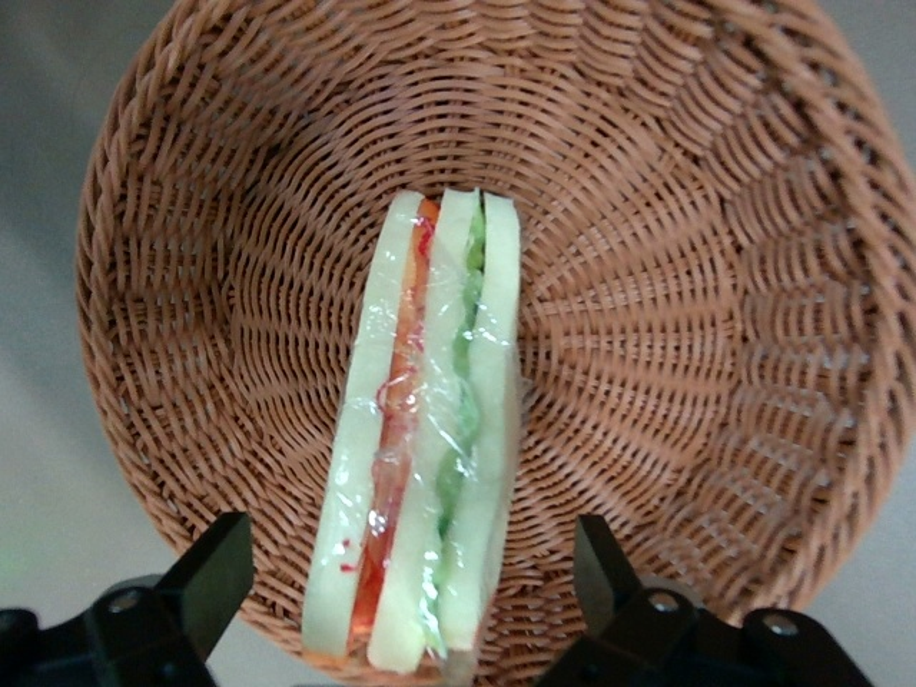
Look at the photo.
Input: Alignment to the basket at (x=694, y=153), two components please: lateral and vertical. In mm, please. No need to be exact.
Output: 94mm right and 115mm up in the gripper frame.
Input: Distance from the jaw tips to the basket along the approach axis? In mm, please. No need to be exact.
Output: The basket is 50mm ahead.
